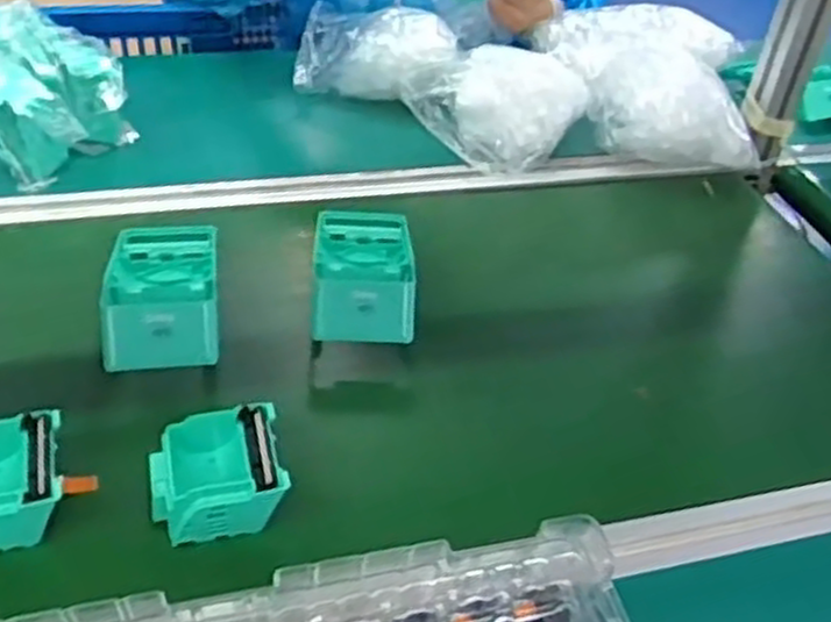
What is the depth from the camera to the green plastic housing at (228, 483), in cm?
55.3
